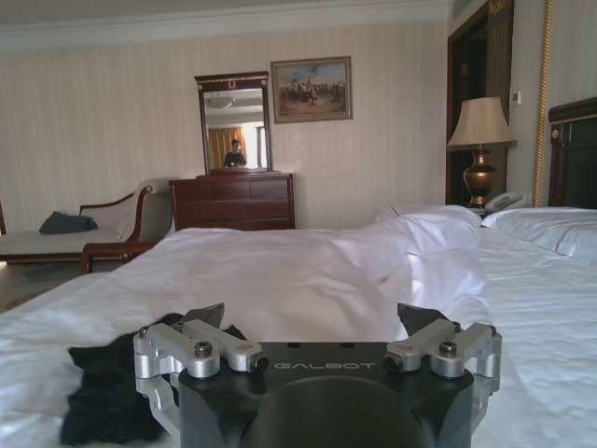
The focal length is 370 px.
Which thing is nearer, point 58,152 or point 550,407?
point 550,407

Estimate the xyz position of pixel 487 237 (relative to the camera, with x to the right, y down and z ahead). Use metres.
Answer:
(0.887, 0.046, 1.671)

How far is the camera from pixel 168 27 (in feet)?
11.728

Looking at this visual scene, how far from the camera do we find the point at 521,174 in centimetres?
233.9

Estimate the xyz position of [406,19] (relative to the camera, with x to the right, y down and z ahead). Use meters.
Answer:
(1.073, -2.005, 3.476)

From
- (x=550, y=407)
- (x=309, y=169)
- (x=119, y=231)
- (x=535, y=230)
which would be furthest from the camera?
(x=309, y=169)

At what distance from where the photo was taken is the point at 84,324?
31.83 inches

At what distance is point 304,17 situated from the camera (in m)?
3.511

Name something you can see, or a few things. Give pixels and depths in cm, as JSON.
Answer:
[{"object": "shirt", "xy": [107, 391], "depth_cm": 52.1}]

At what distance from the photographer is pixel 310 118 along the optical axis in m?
3.658

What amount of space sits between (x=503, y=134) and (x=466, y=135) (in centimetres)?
20.9

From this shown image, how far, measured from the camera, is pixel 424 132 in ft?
11.922

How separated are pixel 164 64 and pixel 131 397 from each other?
12.475 feet

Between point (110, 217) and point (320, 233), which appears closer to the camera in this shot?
point (320, 233)

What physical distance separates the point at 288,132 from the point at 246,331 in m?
3.164

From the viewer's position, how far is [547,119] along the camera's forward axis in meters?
2.067

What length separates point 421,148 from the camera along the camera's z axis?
3.661 metres

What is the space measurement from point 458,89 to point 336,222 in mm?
1723
